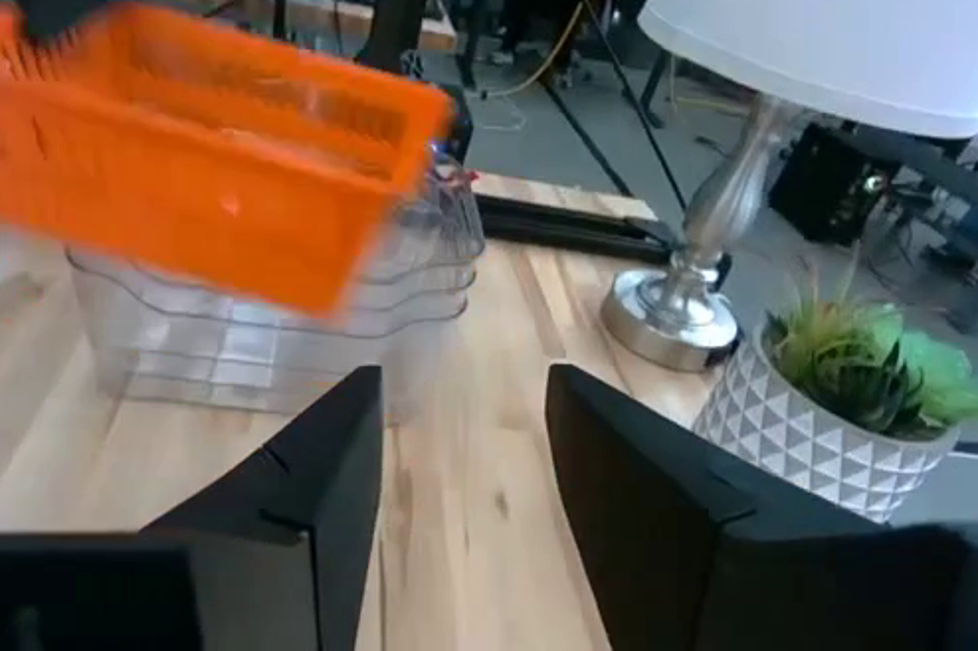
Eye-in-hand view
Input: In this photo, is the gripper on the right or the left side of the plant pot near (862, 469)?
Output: left
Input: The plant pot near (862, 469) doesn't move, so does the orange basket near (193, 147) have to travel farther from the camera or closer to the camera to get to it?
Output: farther
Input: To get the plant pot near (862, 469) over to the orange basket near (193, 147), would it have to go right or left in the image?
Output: left
